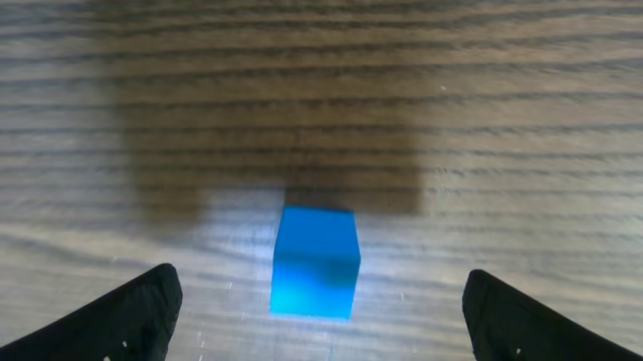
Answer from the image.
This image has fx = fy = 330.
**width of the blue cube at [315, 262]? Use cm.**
It's about 2.6 centimeters across.

